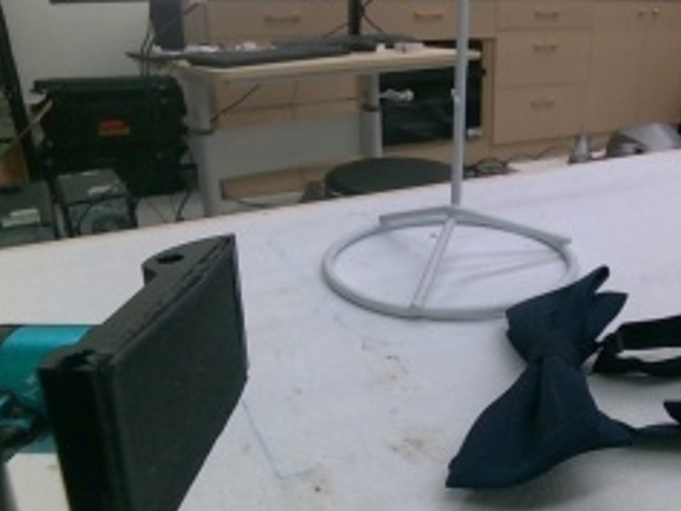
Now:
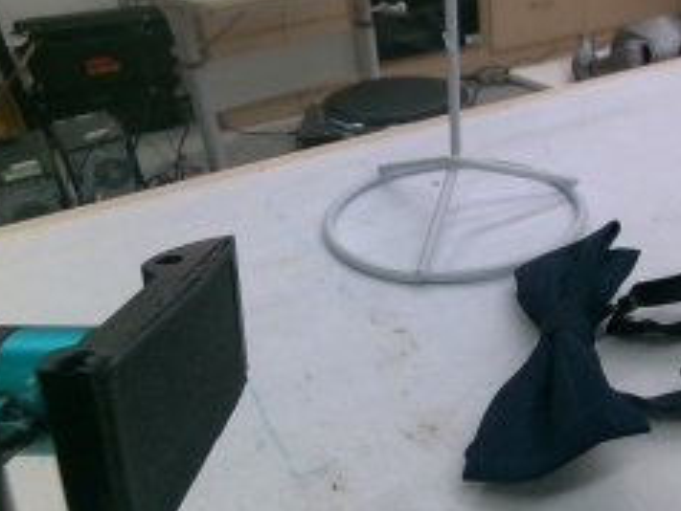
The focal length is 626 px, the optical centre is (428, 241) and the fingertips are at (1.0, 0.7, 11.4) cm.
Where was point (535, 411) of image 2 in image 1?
[521, 426]
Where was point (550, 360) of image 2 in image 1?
[537, 380]
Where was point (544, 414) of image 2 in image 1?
[529, 428]
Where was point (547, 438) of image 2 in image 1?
[531, 448]
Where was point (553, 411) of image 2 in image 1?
[538, 425]
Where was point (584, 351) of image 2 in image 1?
[571, 373]
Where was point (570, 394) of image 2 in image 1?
[556, 408]
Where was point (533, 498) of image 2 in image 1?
[514, 510]
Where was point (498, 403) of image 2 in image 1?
[484, 419]
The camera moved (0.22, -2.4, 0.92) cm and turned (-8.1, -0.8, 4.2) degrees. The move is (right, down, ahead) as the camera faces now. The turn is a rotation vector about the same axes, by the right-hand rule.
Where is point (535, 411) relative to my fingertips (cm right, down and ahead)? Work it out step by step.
Same point in image 1: (521, 426)
Lens distortion: small
Corrected for the turn = (521, 426) rotated by (8.1, 0.8, -4.2) degrees = (537, 326)
Disparity in y = 326 - 411 = -85 px
Pixels from centre = 326 - 241 = 85 px
Depth = (focal length * move down - pixels from centre * move ahead) / disparity = (626 * (-2.4) - 85 * 0.92) / (-85) = (-1502.4 - 78.2) / (-85) = -1580.6 / (-85) = 18.6 cm
Right of the camera = (x - centre x) * depth / focal length = (535 - 428) * 18.6 / 626 = 3.2 cm
Down from the camera = (y - centre y) * depth / focal length = (411 - 241) * 18.6 / 626 = 5.1 cm
Offset = (right, down, depth) - fingertips = (3.2, 5.1, 18.6) - (1.0, 0.7, 11.4) = (2.2, 4.4, 7.2) cm
Would closing now pinch that exact spot? no
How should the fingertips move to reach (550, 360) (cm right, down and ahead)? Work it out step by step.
Same point in image 1: (537, 380)
Lens distortion: small
Corrected for the turn = (537, 380) rotated by (8.1, 0.8, -4.2) degrees = (550, 281)
Disparity in y = 281 - 360 = -79 px
Pixels from centre = 281 - 241 = 40 px
Depth = (focal length * move down - pixels from centre * move ahead) / disparity = (626 * (-2.4) - 40 * 0.92) / (-79) = (-1502.4 - 36.8) / (-79) = -1539.2 / (-79) = 19.5 cm
Right of the camera = (x - centre x) * depth / focal length = (550 - 428) * 19.5 / 626 = 3.8 cm
Down from the camera = (y - centre y) * depth / focal length = (360 - 241) * 19.5 / 626 = 3.7 cm
Offset = (right, down, depth) - fingertips = (3.8, 3.7, 19.5) - (1.0, 0.7, 11.4) = (2.8, 3.0, 8.1) cm
Would closing now pinch that exact spot? no
